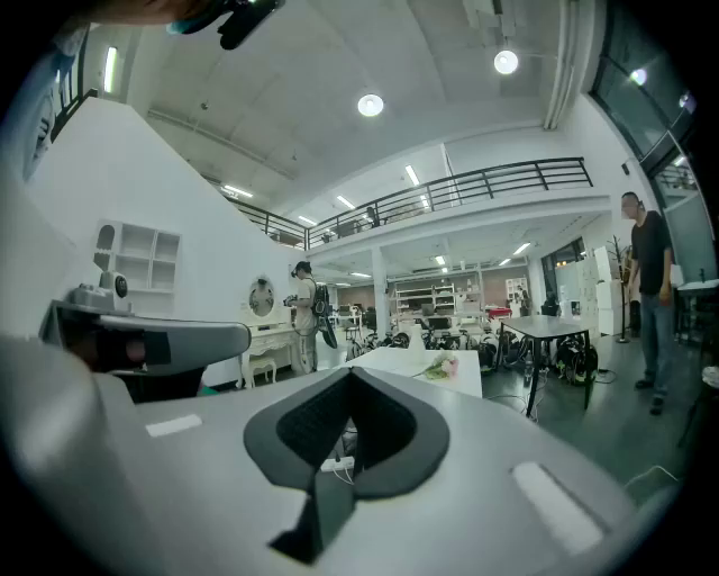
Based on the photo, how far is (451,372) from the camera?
60.8 centimetres

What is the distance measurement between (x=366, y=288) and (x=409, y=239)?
471.4 centimetres

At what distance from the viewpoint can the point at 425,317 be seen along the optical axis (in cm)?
323.4

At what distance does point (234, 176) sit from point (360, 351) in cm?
746.0

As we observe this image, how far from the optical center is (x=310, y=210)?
7595mm

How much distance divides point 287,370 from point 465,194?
4942 mm

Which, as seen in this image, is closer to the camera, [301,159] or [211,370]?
[211,370]

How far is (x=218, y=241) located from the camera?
1.843 meters

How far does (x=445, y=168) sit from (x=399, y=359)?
21.530ft

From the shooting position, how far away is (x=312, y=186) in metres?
5.272

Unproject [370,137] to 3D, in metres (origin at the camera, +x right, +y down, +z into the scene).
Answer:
(0.405, -4.091, 3.885)

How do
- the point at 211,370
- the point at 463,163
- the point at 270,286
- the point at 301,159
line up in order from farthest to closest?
1. the point at 301,159
2. the point at 463,163
3. the point at 270,286
4. the point at 211,370

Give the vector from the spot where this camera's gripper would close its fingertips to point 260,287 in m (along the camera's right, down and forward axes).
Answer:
(-1.416, 0.003, 2.221)

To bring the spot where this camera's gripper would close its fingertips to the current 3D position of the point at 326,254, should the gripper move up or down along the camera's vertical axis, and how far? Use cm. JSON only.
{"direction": "up", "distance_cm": 87.5}

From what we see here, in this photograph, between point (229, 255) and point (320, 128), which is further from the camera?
point (320, 128)

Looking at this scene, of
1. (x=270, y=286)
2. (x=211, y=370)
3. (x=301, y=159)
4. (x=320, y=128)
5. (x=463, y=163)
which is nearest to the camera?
(x=211, y=370)

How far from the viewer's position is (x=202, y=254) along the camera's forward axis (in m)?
1.642

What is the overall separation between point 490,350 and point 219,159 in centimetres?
866.3

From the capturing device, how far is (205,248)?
1.674 meters

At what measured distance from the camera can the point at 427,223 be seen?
319.5 centimetres

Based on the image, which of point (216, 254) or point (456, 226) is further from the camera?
point (456, 226)

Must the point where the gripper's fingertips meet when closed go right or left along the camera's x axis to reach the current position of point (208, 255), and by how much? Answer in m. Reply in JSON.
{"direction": "left", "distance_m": 1.830}

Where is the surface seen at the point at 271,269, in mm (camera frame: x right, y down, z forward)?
(-1359, -229, 2560)

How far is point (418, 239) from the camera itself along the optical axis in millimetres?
3386

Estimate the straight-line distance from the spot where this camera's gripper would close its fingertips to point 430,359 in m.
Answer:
0.970

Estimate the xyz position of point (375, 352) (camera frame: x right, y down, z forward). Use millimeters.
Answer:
(144, 495, 1160)

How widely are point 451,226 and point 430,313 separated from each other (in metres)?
1.761
